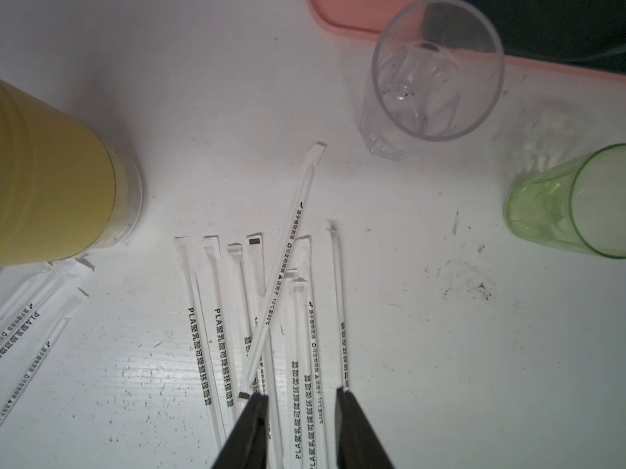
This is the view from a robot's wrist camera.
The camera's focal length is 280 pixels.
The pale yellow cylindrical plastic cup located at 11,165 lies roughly 0.17 m from the fingertips.
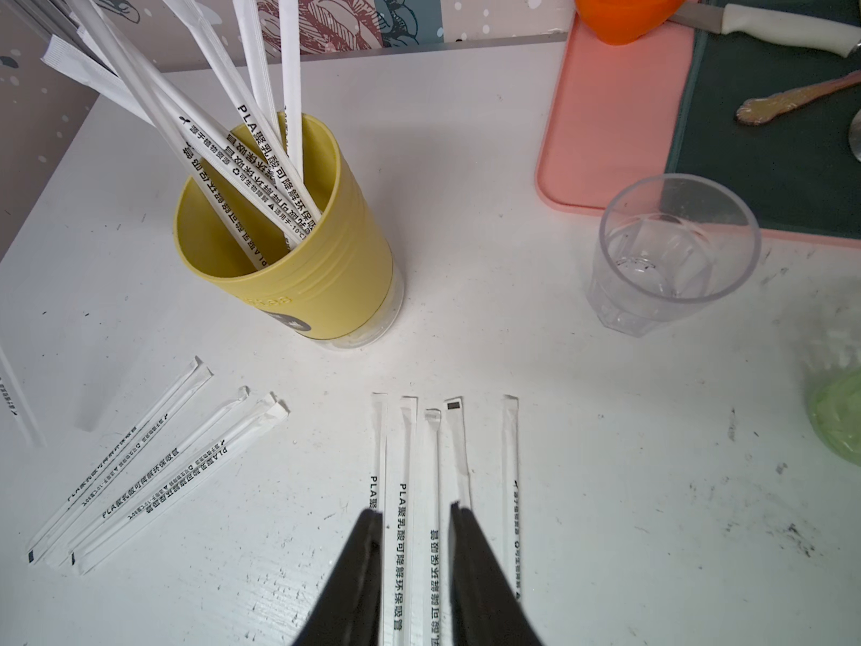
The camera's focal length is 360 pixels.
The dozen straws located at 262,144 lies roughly 0.24 m from the fingertips.
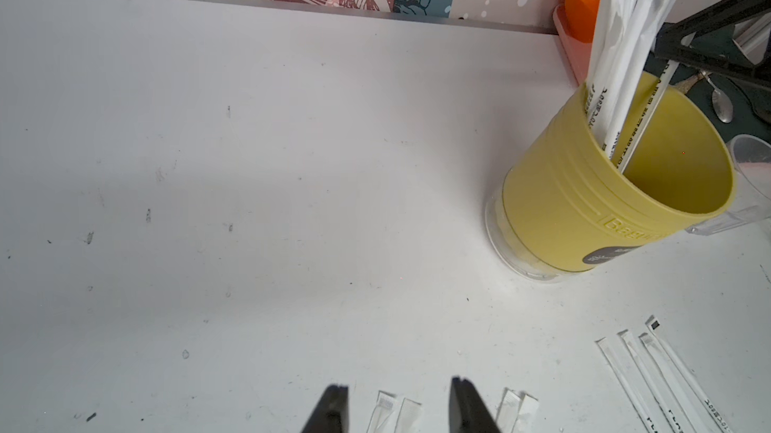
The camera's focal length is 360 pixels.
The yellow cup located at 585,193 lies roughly 0.19 m from the fingertips.
